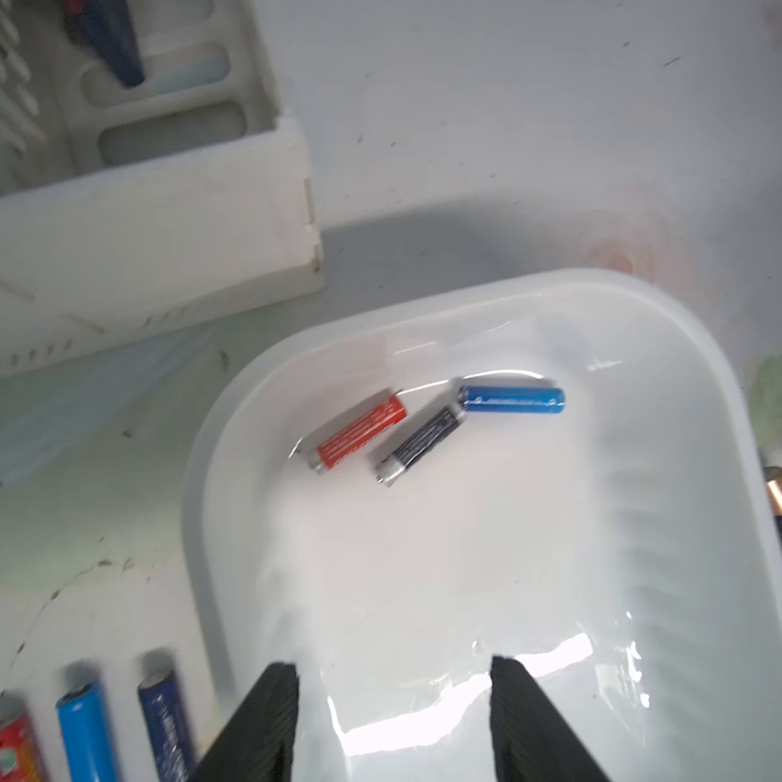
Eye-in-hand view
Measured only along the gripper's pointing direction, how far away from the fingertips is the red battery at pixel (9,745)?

Approx. 28 mm.

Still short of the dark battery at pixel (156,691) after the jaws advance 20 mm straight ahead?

Yes.

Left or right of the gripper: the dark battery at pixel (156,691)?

Left.

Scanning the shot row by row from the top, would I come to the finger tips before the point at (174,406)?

No.

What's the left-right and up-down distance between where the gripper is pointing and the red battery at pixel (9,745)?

139 mm left, then 83 mm down.

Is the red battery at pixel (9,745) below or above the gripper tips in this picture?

Below.

